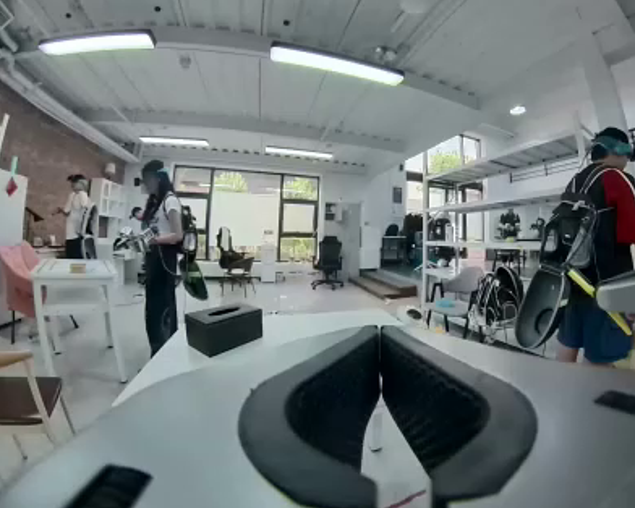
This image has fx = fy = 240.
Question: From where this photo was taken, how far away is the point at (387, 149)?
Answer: 4.12 m

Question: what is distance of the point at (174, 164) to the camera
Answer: 5.23 m

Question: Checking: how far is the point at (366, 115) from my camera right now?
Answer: 3.25 m

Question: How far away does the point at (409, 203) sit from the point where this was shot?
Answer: 5.98 m

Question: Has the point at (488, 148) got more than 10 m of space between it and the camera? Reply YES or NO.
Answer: NO

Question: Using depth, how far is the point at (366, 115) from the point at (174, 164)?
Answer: 4.51 m

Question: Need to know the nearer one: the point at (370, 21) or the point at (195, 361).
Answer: the point at (195, 361)

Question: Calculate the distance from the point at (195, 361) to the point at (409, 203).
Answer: 6.18 m

